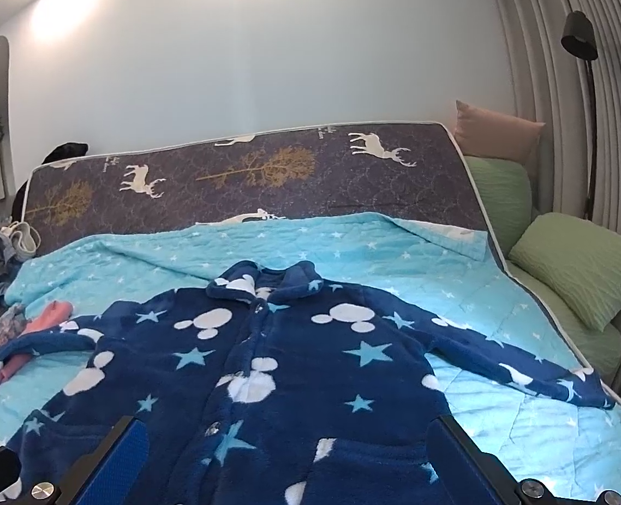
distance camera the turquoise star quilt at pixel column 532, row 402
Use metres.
0.318 metres
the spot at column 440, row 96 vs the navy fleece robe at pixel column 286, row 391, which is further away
The spot at column 440, row 96
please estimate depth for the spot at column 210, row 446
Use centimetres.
21.0 centimetres
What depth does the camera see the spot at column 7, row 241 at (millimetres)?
973 millimetres
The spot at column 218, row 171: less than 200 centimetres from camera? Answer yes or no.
Yes
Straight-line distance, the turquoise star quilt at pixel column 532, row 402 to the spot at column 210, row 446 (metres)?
0.371 metres
